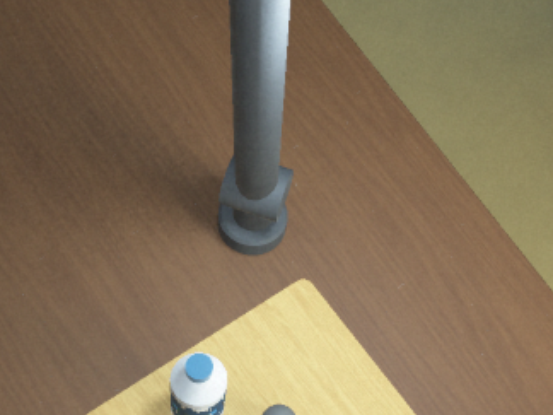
The distance from the camera to the bottle @ (198,391) comes out to 4.2 ft.
The distance from the camera to the point at (217,4) comes out to 5.5 ft.
The distance from the camera to the point at (224,11) comes out to 5.5 ft.
The distance from the camera to the point at (183,94) comes out to 5.2 ft.
The distance from the camera to the point at (197,381) comes out to 4.2 ft.
The distance from the camera to the point at (268,147) comes out to 4.1 ft.
From the lens, the point at (133,79) is about 5.3 ft away.
